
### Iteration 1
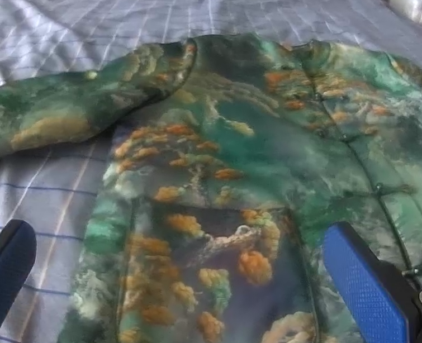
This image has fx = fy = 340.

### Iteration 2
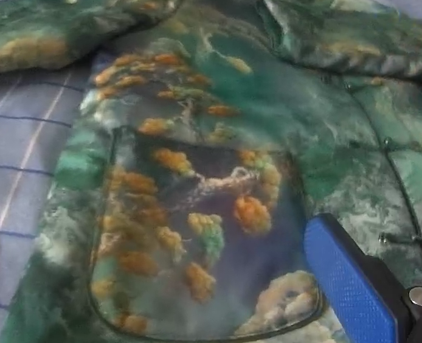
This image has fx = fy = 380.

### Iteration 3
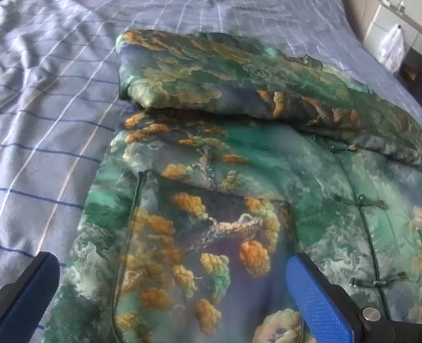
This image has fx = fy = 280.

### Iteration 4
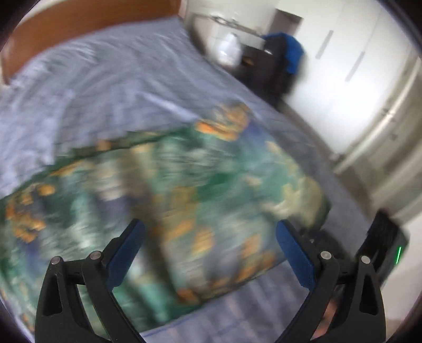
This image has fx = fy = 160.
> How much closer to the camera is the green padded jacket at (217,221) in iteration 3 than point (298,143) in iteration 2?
87 millimeters
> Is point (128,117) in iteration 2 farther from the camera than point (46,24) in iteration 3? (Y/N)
N
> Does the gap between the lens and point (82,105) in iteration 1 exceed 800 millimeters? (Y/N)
N
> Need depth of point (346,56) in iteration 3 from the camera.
796 millimeters
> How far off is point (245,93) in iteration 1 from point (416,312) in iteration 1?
405 millimeters
